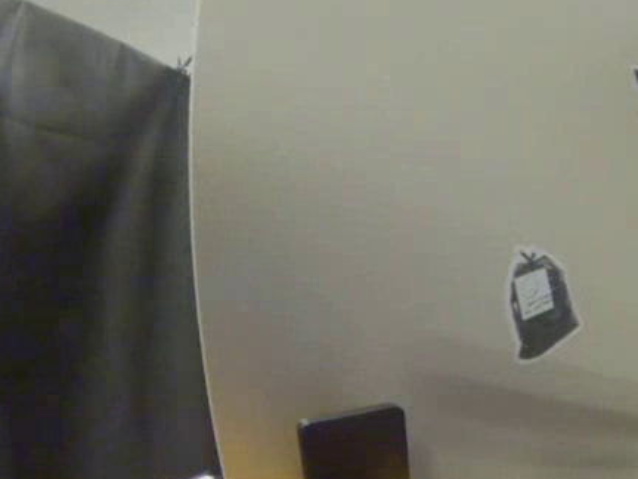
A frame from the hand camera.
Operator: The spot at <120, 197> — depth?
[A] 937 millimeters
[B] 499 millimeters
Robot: A
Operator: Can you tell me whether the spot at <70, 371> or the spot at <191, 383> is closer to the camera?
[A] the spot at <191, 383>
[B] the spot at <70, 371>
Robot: B
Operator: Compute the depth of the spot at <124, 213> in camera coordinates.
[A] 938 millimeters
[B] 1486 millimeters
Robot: A
